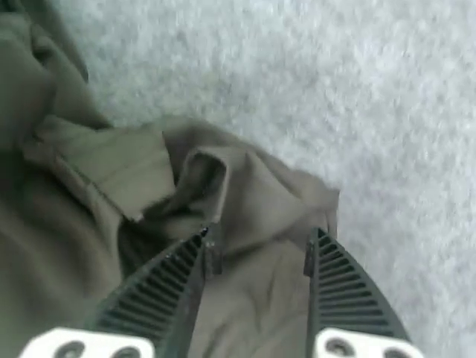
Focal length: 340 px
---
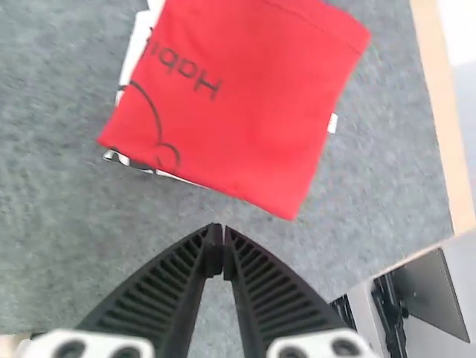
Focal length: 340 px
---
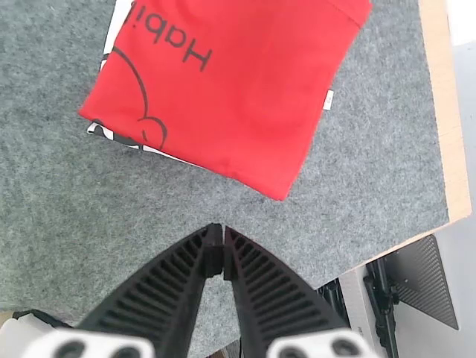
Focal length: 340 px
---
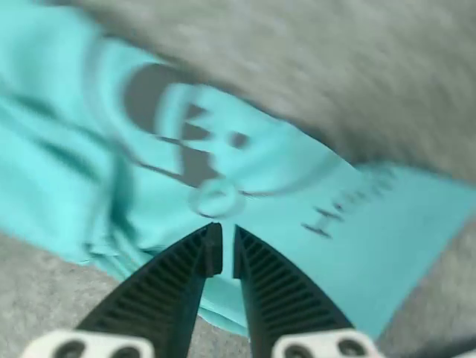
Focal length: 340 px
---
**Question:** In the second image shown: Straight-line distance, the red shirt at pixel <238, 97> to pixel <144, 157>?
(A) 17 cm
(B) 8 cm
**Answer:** B

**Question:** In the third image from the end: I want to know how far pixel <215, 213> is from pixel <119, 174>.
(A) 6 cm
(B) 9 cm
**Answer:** B

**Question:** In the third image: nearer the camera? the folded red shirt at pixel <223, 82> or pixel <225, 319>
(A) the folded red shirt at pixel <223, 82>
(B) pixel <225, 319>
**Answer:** A

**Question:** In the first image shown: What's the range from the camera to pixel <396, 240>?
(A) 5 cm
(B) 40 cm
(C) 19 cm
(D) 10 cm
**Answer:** C

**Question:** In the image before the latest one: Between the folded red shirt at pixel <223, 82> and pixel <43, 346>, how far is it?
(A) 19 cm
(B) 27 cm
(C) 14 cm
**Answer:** A

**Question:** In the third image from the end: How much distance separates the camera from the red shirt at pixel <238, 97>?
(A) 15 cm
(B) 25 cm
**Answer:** B

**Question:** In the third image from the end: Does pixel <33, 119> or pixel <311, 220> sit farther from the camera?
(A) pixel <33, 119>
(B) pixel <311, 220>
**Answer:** B

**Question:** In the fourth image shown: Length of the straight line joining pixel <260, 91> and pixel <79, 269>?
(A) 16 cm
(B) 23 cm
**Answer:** A

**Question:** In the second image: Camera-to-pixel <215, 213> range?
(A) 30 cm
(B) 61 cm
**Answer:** A

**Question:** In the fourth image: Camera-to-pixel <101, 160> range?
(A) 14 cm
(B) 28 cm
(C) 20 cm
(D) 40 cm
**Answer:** C

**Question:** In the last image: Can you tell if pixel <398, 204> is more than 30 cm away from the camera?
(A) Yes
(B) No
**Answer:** B

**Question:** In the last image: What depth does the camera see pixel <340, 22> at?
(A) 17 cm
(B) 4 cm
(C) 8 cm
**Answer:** A

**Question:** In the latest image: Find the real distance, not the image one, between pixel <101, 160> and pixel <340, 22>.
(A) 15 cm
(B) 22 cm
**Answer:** A

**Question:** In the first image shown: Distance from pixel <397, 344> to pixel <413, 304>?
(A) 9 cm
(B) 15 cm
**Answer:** B

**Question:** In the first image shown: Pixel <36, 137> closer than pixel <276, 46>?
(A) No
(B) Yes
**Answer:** B

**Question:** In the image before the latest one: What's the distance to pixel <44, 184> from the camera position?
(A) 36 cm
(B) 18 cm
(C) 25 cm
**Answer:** C

